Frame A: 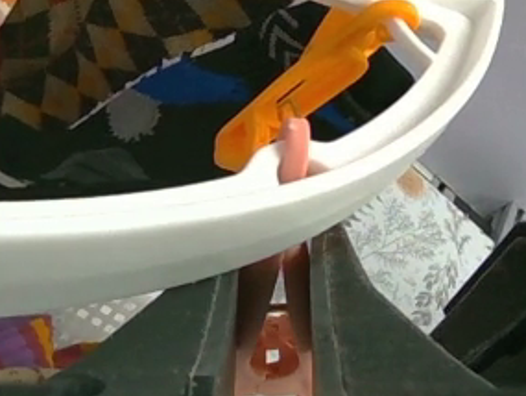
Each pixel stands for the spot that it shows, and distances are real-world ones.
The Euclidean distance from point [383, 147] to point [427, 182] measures 769 millimetres.
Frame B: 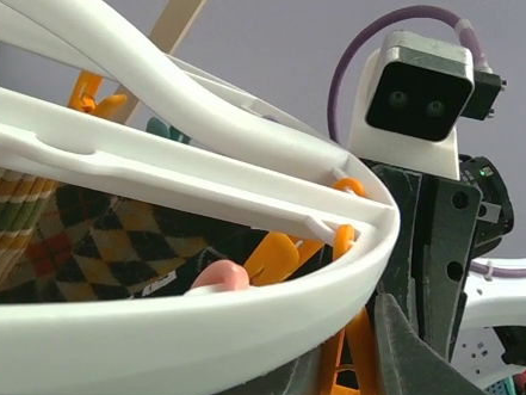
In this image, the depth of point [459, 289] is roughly 203 millimetres.
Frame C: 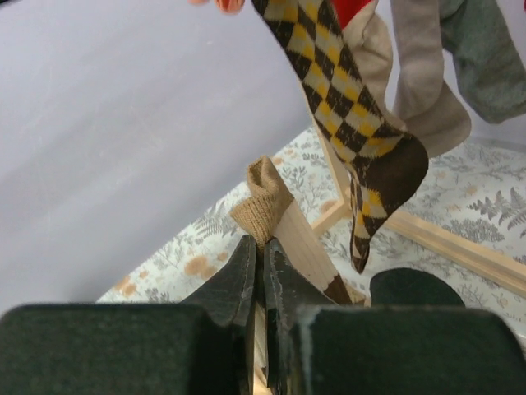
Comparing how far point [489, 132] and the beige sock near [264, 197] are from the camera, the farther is point [489, 132].
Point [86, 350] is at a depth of 32 millimetres.
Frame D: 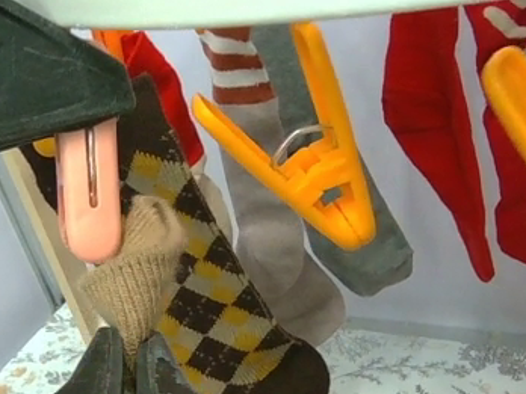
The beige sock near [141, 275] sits 137 millimetres from the camera.
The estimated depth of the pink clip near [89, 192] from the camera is 168 millimetres.
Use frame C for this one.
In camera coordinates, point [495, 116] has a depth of 392 millimetres.
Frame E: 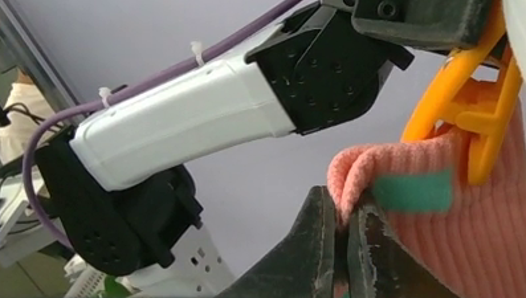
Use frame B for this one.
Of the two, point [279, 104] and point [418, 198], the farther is point [279, 104].
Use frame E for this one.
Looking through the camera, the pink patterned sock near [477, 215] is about 156 millimetres away.
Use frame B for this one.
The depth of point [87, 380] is 78 millimetres.
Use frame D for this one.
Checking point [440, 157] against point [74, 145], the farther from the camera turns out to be point [440, 157].
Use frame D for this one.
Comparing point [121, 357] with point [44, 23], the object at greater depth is point [44, 23].
